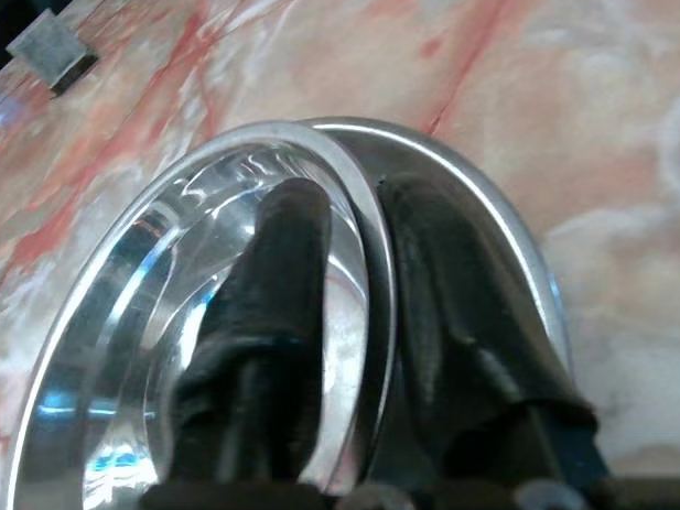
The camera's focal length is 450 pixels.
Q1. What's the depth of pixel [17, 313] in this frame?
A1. Approx. 268mm.

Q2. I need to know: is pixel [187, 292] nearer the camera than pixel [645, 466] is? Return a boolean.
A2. False

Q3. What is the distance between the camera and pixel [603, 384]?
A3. Approx. 116mm.

